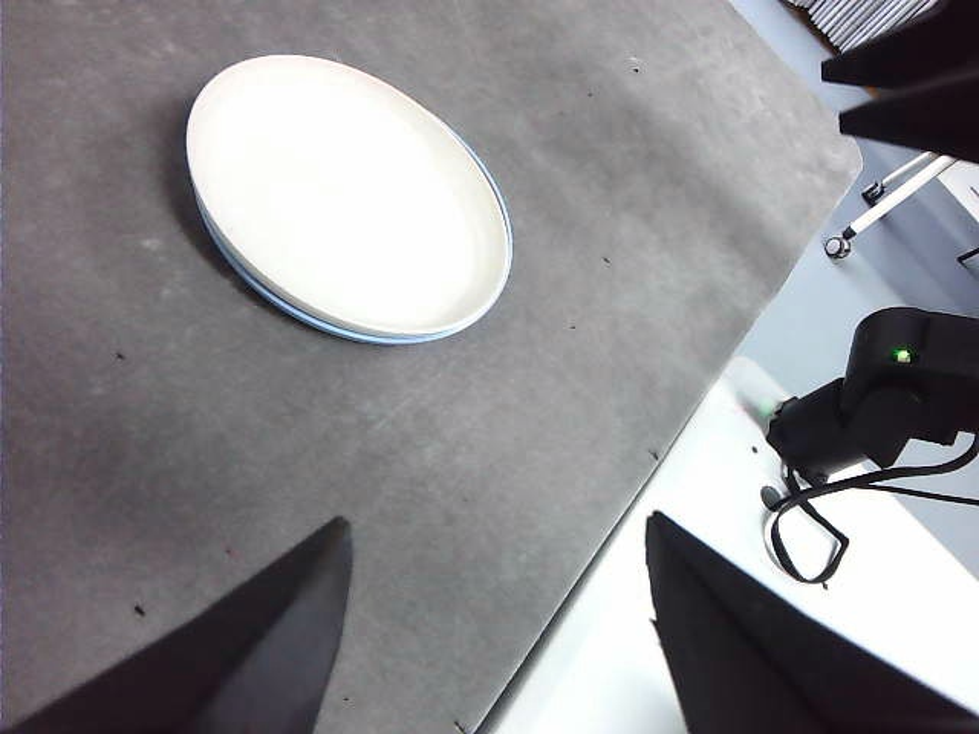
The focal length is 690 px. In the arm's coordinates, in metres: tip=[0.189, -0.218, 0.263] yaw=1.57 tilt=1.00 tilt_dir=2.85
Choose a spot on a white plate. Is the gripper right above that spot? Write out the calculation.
White plate: at (348, 199)
Where the gripper would land: (278, 712)
Offset right in the image ≈ -0.010 m, ignoring height (the point only appears right of the landing spot because of the viewpoint)
Offset up in the image ≈ 0.295 m
Image right, in the arm's axes = (cos(yaw), sin(yaw)) = (cos(1.57), sin(1.57)) = (0.001, 1.000)
Image up, in the arm's axes = (-sin(yaw), cos(yaw)) = (-1.000, 0.001)
Move = offset right * image right + offset up * image up = -0.010 * (0.001, 1.000) + 0.295 * (-1.000, 0.001) = (-0.295, -0.010) m
Target = tip + move = (0.189, -0.218) + (-0.295, -0.010) = (-0.106, -0.228) m
Distance to move = sqrt((-0.295)^2 + (-0.010)^2) = 0.295 m
Lined up (within 0.02 m)? 0.295 >= 0.02, so no
